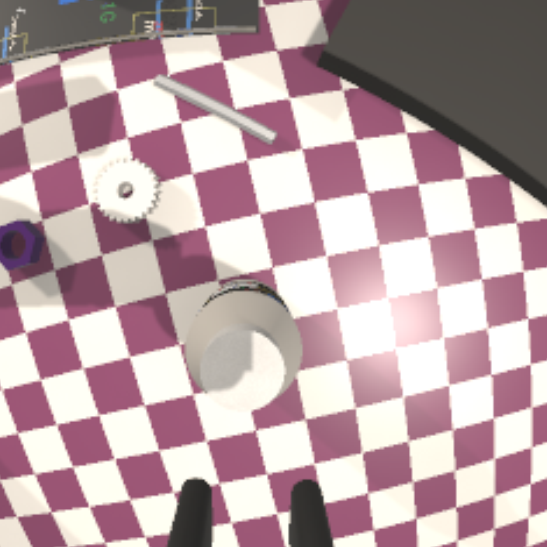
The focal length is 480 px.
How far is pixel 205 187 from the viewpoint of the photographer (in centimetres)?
25.6

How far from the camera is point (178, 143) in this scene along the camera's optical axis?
253 millimetres

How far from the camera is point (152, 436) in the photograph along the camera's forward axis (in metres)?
0.264

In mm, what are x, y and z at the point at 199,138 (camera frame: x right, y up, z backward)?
(-40, 75, -253)

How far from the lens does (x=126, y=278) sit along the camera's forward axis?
257 mm

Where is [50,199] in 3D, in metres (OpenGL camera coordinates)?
(-0.126, 0.047, -0.251)

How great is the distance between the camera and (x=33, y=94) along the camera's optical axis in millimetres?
246

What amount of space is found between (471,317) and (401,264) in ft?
0.181

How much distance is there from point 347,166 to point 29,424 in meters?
0.246

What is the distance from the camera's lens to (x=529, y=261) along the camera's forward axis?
0.267 metres

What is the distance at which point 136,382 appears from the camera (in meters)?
0.261

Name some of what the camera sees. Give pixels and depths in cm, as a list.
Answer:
- bottle [243,352]: 16.3 cm
- nut [5,245]: 24.5 cm
- box [517,57]: 23.1 cm
- book [143,1]: 23.5 cm
- gear [117,187]: 24.1 cm

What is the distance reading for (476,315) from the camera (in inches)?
10.54
